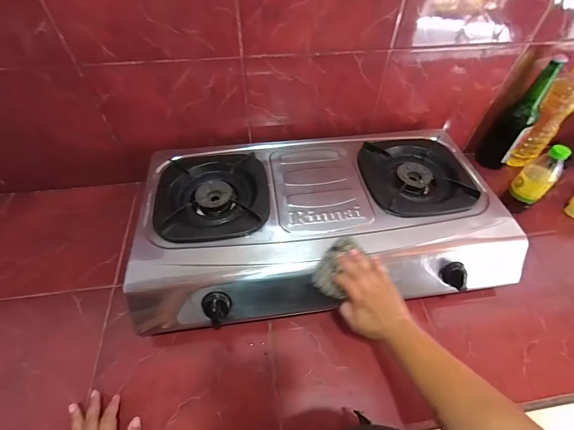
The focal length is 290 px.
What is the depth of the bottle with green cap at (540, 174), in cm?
66.5
